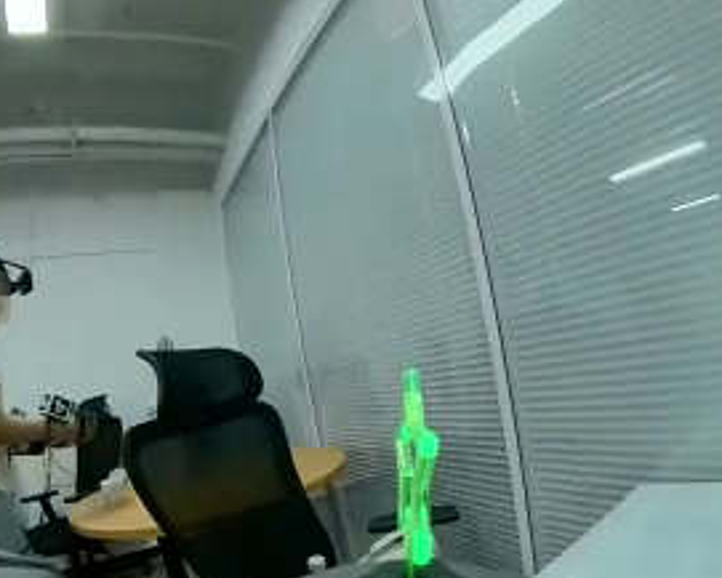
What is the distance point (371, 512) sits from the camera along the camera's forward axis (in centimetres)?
140.1

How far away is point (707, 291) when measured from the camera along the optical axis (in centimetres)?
50.6

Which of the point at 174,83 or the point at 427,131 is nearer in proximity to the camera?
the point at 427,131

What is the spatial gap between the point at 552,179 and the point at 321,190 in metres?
1.037

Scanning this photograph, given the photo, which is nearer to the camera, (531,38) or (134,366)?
(531,38)

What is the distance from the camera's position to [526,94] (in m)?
0.807

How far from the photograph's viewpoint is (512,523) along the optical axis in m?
0.821

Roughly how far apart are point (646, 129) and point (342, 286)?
3.601 feet

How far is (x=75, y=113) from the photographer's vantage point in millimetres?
2697

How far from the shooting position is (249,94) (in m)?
2.414

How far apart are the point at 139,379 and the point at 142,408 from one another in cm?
20.4

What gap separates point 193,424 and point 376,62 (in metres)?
1.202

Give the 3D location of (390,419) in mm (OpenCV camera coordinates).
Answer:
(91, 424, 1262)

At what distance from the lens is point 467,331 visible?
963mm

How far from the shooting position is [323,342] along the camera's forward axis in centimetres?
165.3

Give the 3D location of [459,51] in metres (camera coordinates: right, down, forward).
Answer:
(0.236, -0.616, 0.969)

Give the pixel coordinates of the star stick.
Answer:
(416, 470)

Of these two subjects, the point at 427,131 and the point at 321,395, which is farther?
the point at 321,395
